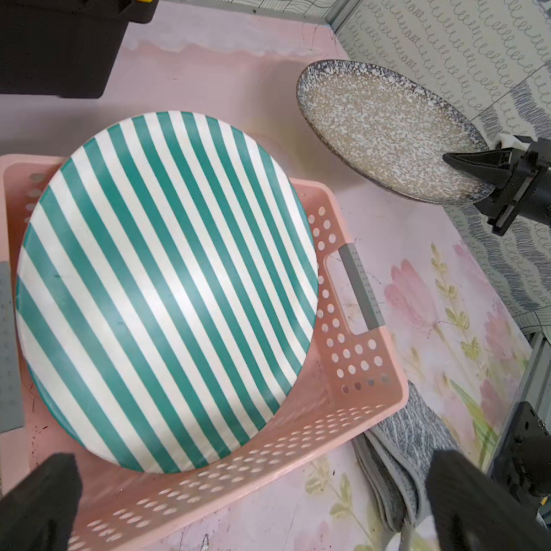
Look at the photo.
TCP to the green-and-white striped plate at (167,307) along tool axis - 7 inches.
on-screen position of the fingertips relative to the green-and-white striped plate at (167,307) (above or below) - Below.
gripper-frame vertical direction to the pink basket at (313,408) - Down.
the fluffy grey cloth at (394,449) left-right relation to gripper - Right.
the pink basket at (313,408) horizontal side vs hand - Right.
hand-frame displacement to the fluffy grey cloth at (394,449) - Right by 5 inches, down by 8 inches, forward by 7 inches.
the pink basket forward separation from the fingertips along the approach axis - 8 inches.
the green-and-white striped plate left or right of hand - Left.
